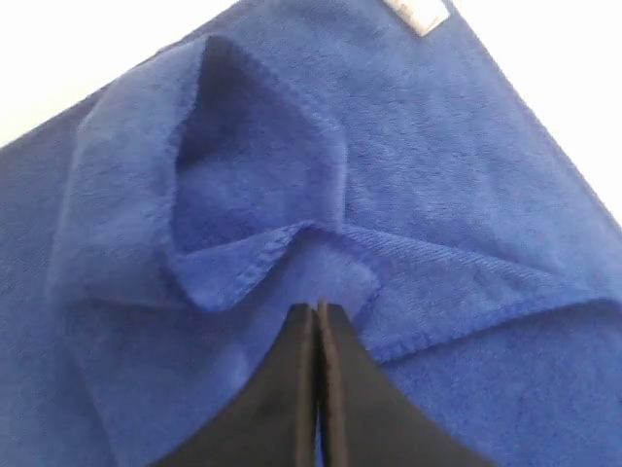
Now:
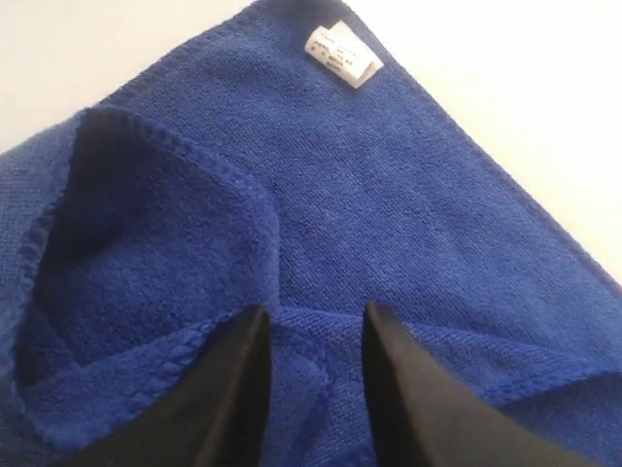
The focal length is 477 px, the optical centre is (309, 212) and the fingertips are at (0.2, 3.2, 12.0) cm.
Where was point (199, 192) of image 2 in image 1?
[282, 119]
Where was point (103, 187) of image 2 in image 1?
[206, 107]
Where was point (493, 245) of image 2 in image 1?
[523, 188]
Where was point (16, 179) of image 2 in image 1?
[153, 91]
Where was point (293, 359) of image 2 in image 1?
[352, 265]
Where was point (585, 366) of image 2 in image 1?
[586, 292]
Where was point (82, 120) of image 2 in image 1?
[207, 46]
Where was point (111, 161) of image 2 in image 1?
[215, 85]
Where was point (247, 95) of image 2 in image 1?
[324, 34]
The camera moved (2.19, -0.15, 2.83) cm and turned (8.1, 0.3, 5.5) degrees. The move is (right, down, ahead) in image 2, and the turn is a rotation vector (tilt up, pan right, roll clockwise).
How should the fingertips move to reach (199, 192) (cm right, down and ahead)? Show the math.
Match in image 1: (282, 119)
Lens distortion: small
Without the rotation = (282, 119) rotated by (-8.1, -0.3, -5.5) degrees = (275, 191)
Disparity in x = 275 - 199 = 76 px
Pixels from centre = 275 - 309 = -34 px
Depth = (focal length * move right - pixels from centre * move ahead) / disparity = (477 * 2.19 - (-34) * 2.83) / 76 = (1044.63 - (-96.22)) / 76 = 1140.85 / 76 = 15.0 cm
Right of the camera = (x - centre x) * depth / focal length = (199 - 309) * 15.0 / 477 = -3.5 cm
Down from the camera = (y - centre y) * depth / focal length = (192 - 212) * 15.0 / 477 = -0.6 cm
From the fingertips = (right, down, depth) - fingertips = (-3.5, -0.6, 15.0) - (0.2, 3.2, 12.0) = (-3.7, -3.8, 3.0) cm
Would closing now pinch that exact spot? no
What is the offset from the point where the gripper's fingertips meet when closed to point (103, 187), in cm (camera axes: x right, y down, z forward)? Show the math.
Match in image 1: (206, 107)
Lens distortion: small
Without the rotation = (206, 107) rotated by (-8.1, -0.3, -5.5) degrees = (199, 186)
Disparity in x = 199 - 103 = 96 px
Pixels from centre = 199 - 309 = -110 px
Depth = (focal length * move right - pixels from centre * move ahead) / disparity = (477 * 2.19 - (-110) * 2.83) / 96 = (1044.63 - (-311.3)) / 96 = 1355.93 / 96 = 14.1 cm
Right of the camera = (x - centre x) * depth / focal length = (103 - 309) * 14.1 / 477 = -6.1 cm
Down from the camera = (y - centre y) * depth / focal length = (187 - 212) * 14.1 / 477 = -0.7 cm
From the fingertips = (right, down, depth) - fingertips = (-6.1, -0.7, 14.1) - (0.2, 3.2, 12.0) = (-6.3, -3.9, 2.1) cm
Would closing now pinch that exact spot? no
